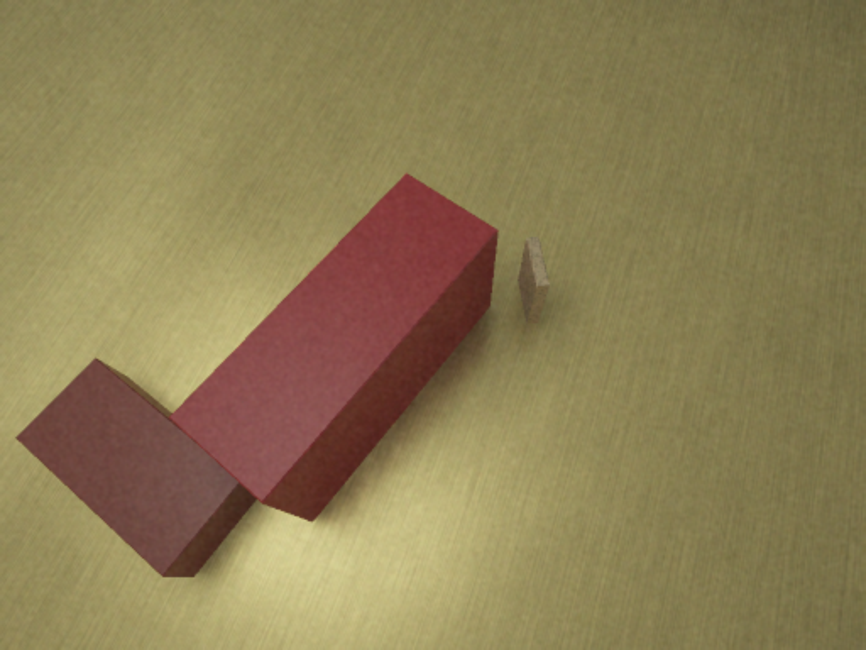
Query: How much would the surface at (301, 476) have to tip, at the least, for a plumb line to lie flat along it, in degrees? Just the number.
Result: 0
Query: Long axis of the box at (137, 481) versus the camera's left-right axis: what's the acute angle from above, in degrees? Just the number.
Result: 36
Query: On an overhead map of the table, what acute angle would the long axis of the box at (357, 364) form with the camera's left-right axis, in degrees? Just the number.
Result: 52
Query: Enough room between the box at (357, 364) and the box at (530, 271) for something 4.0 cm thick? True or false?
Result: false
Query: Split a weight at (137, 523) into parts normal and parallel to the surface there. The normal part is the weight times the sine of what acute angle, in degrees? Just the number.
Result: 90
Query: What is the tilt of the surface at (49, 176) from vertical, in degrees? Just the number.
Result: 90
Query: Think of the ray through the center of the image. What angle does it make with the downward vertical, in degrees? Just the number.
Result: 24
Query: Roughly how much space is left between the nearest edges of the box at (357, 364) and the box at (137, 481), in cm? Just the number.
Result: 0.4
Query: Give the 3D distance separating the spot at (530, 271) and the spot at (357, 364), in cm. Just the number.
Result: 12.8
